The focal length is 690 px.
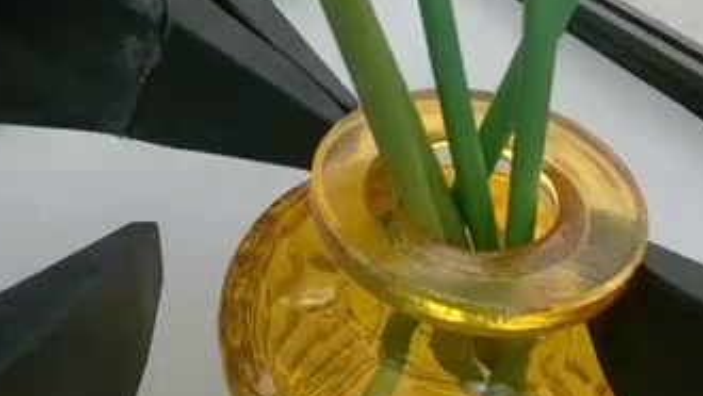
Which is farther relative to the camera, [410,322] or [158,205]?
[158,205]

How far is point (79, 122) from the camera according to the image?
0.423 ft

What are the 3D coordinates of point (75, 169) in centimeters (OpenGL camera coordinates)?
(-9.8, 1.0, -23.9)

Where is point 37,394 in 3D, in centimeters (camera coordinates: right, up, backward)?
(-3.1, -1.9, -6.7)

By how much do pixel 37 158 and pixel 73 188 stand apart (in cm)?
2.3

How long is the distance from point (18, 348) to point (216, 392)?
0.123 meters

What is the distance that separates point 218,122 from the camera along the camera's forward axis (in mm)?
127

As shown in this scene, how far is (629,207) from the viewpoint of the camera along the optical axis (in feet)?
0.321

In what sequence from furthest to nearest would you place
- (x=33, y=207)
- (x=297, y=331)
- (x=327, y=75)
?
(x=33, y=207), (x=327, y=75), (x=297, y=331)

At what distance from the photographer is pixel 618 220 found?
0.316 feet

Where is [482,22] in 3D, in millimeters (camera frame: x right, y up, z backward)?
(61, 83, -321)

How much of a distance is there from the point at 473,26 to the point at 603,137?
0.284 feet

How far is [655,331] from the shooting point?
3.56 inches

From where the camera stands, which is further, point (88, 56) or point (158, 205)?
point (158, 205)

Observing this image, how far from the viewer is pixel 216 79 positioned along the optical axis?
0.121 metres

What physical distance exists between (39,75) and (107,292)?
5.9 centimetres

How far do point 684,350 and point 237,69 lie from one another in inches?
3.13

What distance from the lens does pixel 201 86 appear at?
122 mm

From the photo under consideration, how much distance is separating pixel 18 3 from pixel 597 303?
102mm

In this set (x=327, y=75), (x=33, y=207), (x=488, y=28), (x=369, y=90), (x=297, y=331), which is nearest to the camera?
(x=369, y=90)

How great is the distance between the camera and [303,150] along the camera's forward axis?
0.129 m

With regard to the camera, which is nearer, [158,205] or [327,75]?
[327,75]

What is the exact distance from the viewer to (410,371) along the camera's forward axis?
0.101m
